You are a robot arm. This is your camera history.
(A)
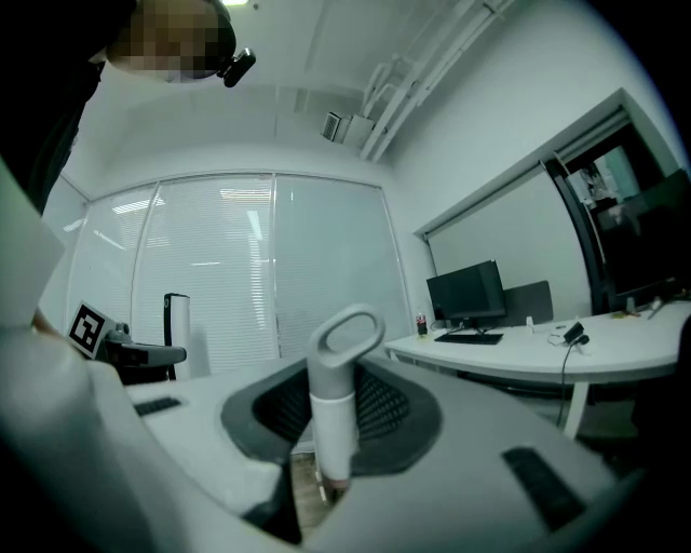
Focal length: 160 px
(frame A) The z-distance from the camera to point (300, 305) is 115 cm.
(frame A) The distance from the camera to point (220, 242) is 105 cm.
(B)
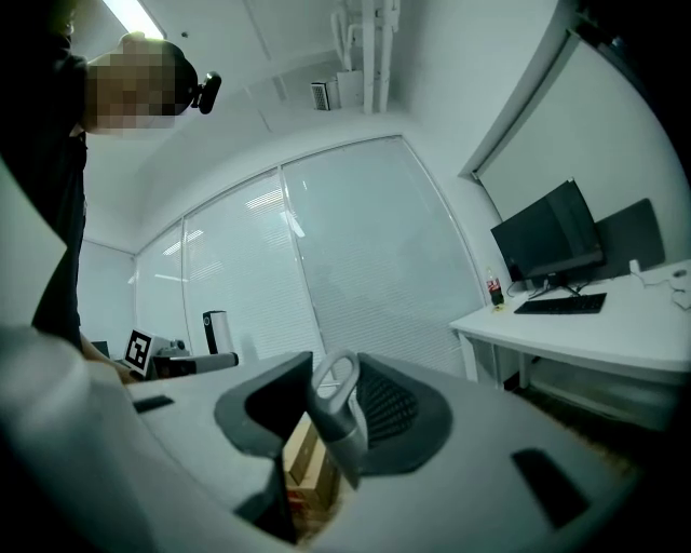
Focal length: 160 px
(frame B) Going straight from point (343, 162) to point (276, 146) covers 72 cm.
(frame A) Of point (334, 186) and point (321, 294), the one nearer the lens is point (321, 294).
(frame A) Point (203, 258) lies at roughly 98 cm from the camera.
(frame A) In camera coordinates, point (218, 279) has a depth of 99 cm.
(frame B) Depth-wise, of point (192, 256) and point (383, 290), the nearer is point (383, 290).
